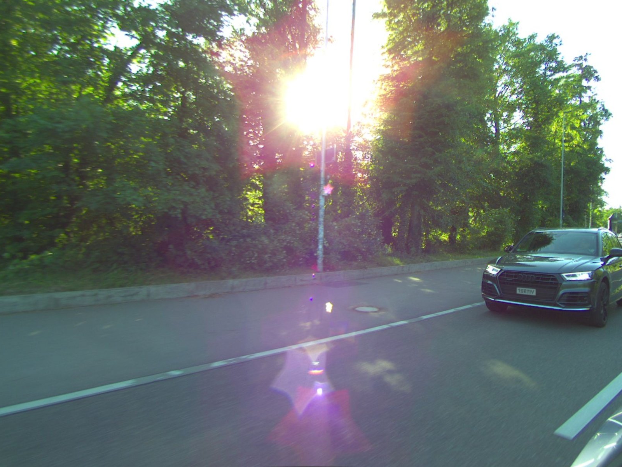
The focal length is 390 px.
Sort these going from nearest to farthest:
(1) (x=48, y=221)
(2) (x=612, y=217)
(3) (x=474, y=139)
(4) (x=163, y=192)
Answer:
(4) (x=163, y=192) → (1) (x=48, y=221) → (3) (x=474, y=139) → (2) (x=612, y=217)

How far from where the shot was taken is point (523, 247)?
7993 mm

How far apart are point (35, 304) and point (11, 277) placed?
126 centimetres

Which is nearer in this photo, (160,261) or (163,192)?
(163,192)

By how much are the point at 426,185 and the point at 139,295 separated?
1466 centimetres

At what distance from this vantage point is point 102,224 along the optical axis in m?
11.0

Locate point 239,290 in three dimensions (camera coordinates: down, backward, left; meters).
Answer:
(1.40, -9.80, 1.81)

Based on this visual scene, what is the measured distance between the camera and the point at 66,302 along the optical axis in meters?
7.52

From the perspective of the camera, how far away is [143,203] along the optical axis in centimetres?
796

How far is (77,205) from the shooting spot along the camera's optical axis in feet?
24.7

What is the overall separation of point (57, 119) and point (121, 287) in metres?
3.44

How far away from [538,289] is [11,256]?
1060 cm

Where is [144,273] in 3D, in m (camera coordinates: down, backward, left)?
(0.92, -9.39, 4.06)

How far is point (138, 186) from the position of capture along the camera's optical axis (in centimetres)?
823

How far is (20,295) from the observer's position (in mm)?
7156

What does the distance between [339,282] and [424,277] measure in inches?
133

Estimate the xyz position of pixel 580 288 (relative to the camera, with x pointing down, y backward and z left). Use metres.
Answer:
(0.85, -6.18, -4.31)

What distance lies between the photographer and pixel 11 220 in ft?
32.4

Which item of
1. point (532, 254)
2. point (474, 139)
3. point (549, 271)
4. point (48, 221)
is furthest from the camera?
point (474, 139)

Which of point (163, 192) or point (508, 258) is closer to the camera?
point (508, 258)

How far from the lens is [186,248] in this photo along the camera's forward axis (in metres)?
10.1

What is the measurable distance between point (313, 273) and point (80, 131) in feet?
22.6

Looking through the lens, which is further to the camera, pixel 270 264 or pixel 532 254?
pixel 270 264
